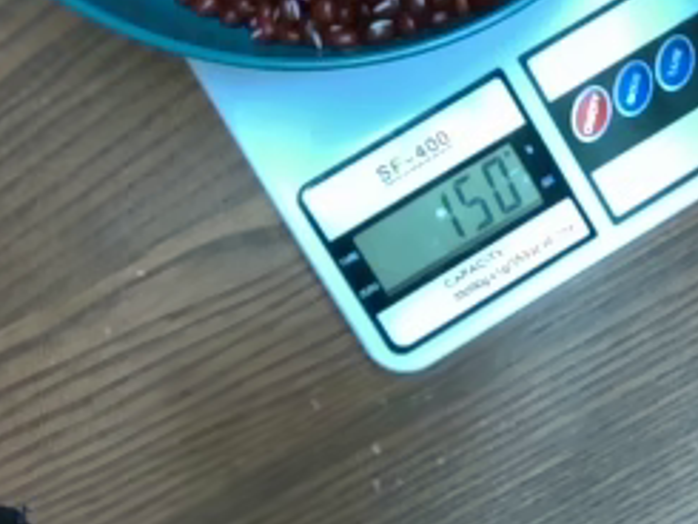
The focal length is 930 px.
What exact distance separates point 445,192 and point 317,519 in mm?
107

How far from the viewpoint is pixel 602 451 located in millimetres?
277

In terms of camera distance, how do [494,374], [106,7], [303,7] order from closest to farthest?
[106,7] < [303,7] < [494,374]

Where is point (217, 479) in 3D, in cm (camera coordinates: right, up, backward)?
(-3.8, -6.5, -28.8)

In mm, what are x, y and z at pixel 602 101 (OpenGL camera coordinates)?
(73, 46, -257)

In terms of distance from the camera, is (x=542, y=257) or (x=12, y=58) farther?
(x=12, y=58)

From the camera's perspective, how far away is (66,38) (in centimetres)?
29.1

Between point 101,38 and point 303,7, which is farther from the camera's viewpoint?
point 101,38

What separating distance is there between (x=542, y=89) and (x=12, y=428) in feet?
0.607

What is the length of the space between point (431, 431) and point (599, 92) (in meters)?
0.113

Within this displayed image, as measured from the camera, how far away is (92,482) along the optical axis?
0.292 metres

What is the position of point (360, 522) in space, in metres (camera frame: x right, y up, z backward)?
(0.004, -0.079, -0.284)

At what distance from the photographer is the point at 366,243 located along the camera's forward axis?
0.264 metres

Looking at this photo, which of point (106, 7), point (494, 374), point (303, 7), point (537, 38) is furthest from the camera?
point (494, 374)

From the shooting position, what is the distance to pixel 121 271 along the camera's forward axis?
290 millimetres

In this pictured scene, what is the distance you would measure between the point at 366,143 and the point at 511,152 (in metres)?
0.041

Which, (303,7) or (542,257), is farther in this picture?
(542,257)

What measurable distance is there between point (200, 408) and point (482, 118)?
0.121m

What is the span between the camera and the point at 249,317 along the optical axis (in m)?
0.287

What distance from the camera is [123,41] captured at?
28.9cm

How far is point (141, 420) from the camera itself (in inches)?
11.42

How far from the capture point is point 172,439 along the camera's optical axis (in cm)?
28.9

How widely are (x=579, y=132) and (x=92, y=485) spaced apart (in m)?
0.178
